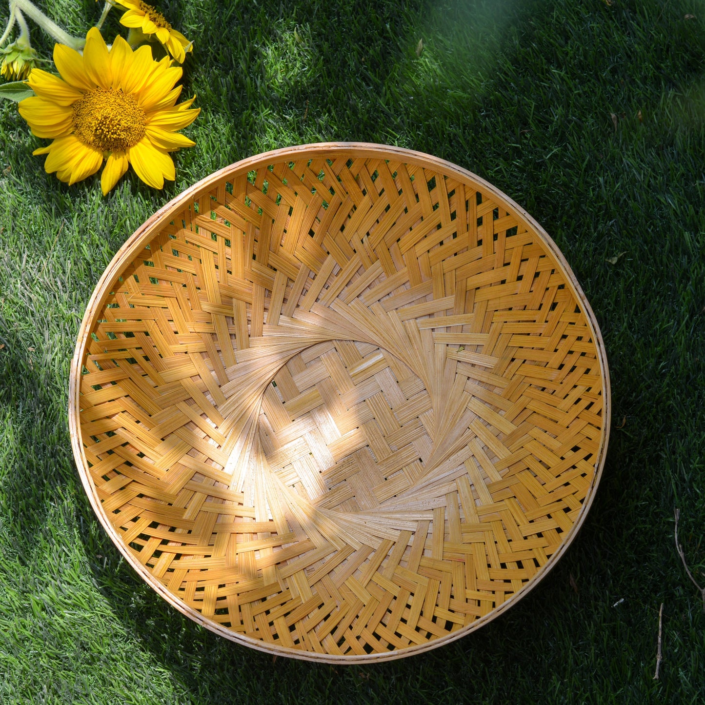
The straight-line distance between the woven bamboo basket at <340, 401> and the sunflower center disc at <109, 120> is 29 centimeters.
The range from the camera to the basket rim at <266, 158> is 77 centimeters.
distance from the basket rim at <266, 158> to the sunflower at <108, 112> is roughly 15 centimeters
